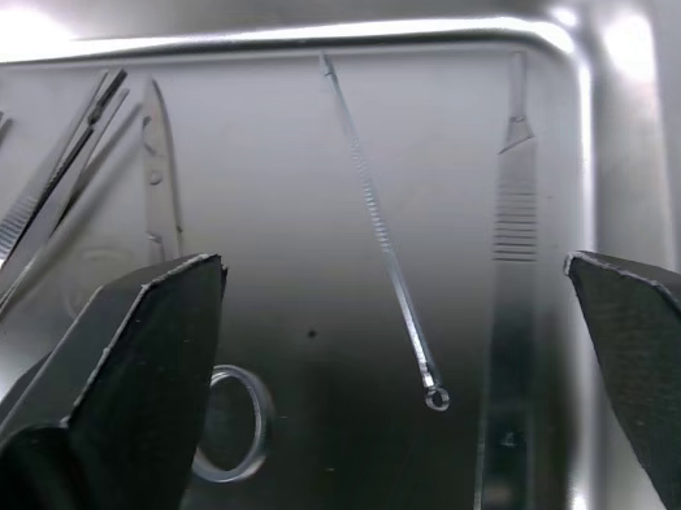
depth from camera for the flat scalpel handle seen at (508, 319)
0.108 metres

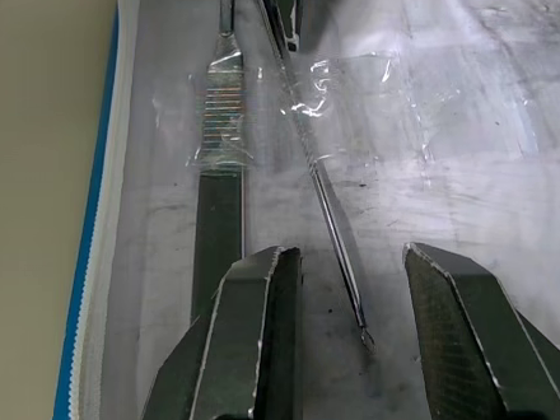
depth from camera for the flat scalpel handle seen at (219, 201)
0.116 metres

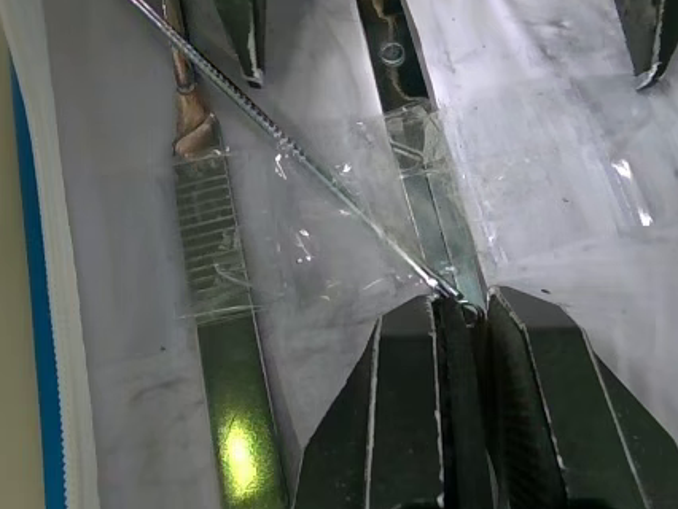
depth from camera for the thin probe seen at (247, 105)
0.128 metres

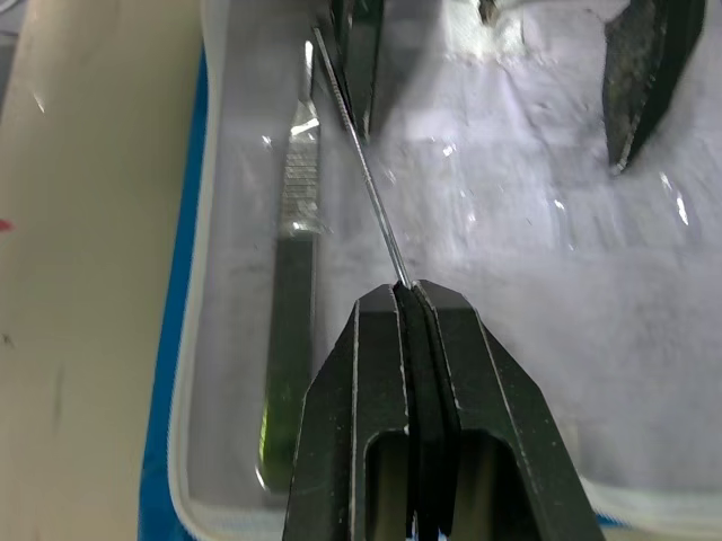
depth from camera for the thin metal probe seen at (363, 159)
0.129 metres

